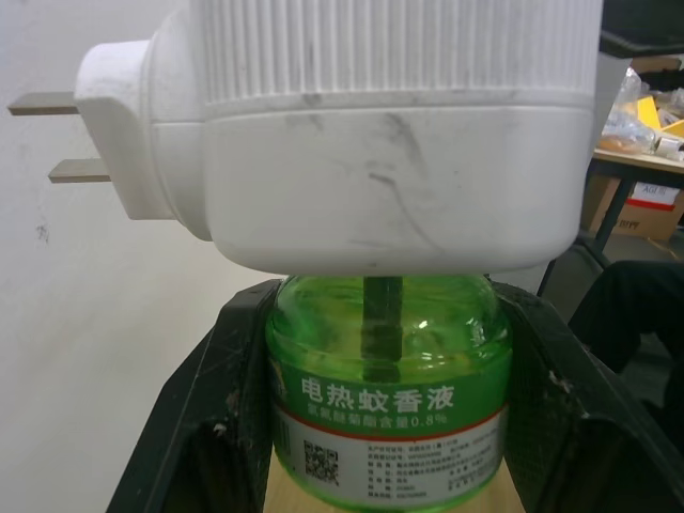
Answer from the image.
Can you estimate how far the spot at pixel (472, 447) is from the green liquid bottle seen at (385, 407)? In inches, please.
0.7
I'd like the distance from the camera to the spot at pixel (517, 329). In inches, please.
2.8
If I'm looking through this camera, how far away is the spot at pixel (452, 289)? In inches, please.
2.6
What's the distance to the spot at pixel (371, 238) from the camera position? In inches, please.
2.0
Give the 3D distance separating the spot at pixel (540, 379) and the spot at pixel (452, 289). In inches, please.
0.7
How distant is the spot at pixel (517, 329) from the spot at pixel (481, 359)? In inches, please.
0.5
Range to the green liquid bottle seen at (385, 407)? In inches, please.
2.3
